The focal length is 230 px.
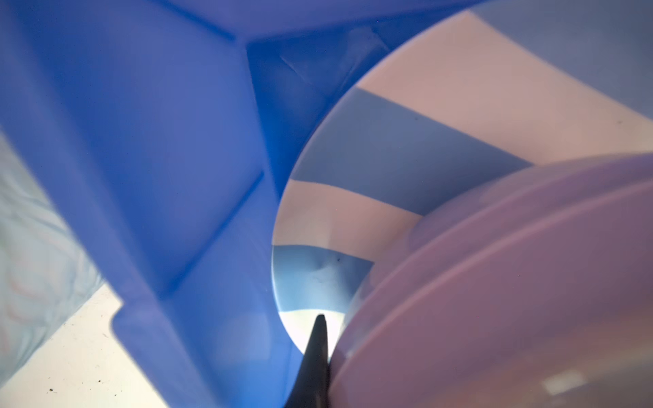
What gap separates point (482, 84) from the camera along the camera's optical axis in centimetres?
8.0

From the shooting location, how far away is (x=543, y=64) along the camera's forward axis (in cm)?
7.8

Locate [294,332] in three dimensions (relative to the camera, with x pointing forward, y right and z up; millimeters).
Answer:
(121, -18, -66)

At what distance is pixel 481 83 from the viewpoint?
0.263 feet

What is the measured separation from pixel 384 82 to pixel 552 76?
61 mm

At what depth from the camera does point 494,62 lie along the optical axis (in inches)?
3.04

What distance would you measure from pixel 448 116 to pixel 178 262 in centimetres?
9.7

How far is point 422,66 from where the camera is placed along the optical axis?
0.076 meters

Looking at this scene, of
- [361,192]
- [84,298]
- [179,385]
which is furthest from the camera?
[84,298]

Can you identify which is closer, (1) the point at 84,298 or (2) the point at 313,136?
(2) the point at 313,136

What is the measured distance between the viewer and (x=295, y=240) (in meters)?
0.099

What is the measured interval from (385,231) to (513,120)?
63 mm

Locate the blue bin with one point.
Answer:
(176, 141)

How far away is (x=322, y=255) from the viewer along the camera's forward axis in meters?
0.105

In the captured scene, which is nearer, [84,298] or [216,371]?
[216,371]

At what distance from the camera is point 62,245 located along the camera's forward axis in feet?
0.532

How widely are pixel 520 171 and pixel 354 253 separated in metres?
0.076

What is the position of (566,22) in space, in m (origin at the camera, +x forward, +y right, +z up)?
(0.072, 0.076, 0.053)
